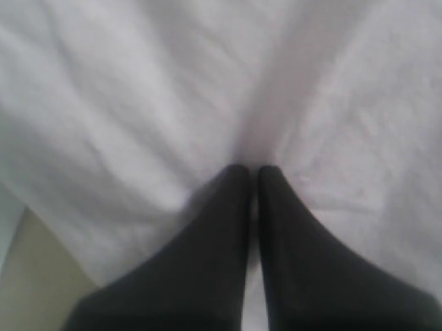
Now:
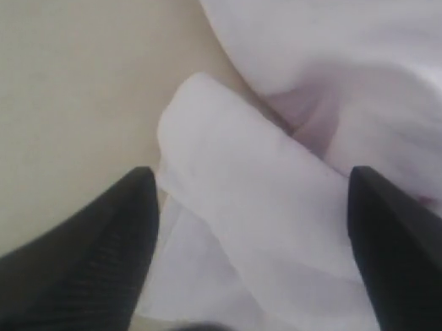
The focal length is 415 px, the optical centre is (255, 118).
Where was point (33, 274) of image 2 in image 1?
on the gripper
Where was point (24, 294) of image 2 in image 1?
on the gripper
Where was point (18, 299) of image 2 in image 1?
on the gripper
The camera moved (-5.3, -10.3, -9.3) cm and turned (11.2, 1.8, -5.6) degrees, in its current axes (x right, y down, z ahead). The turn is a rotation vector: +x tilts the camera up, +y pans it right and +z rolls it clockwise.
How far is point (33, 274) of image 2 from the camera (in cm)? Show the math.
Same point in image 1: it moves with the camera, so can't triangulate
Depth by eye: about 7.1 cm
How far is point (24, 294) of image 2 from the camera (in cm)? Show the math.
Same point in image 1: it moves with the camera, so can't triangulate
Depth by eye: about 6.5 cm
